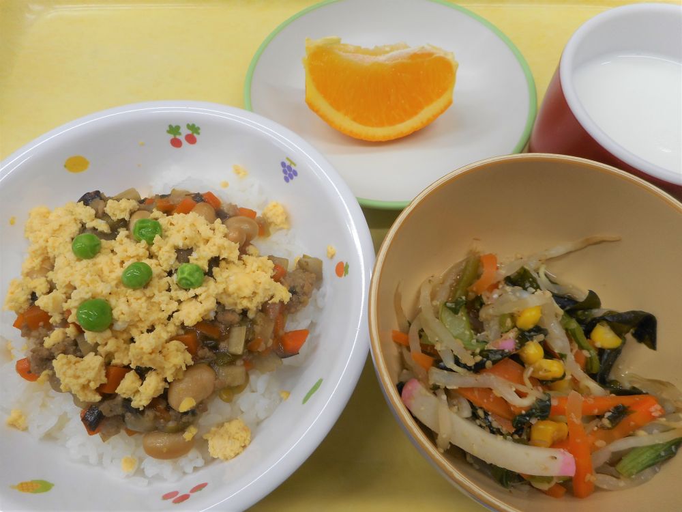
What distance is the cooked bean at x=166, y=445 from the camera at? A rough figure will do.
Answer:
22 cm.
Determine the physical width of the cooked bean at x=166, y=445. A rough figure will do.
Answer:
1 cm.
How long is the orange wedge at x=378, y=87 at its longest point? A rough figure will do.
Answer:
7 cm.
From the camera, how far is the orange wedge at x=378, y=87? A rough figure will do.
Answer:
28 cm.
